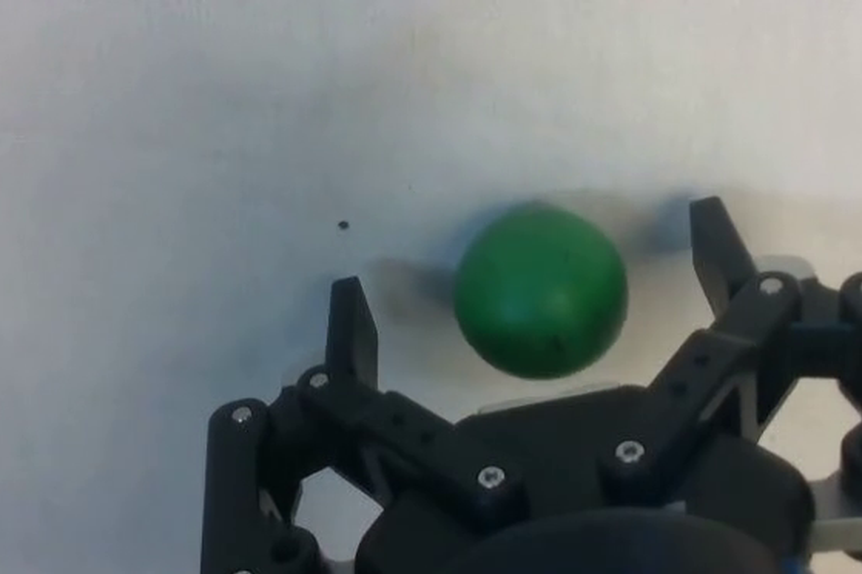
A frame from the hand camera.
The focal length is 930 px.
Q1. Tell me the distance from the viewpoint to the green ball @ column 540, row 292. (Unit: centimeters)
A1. ~21.7 centimeters

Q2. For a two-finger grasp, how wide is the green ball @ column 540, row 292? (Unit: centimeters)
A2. ~4.1 centimeters

